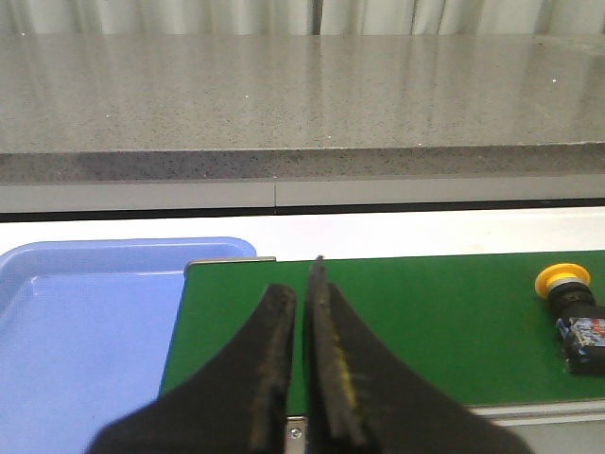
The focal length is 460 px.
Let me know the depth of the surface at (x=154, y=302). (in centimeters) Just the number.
46.5
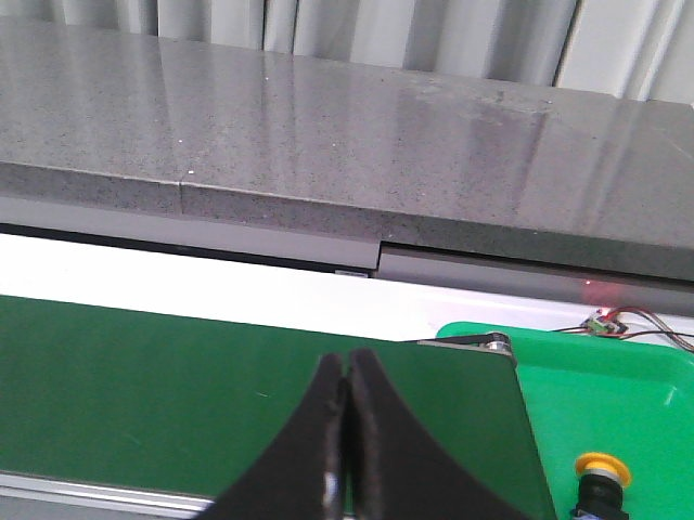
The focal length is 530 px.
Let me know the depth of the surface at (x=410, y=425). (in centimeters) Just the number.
8.2
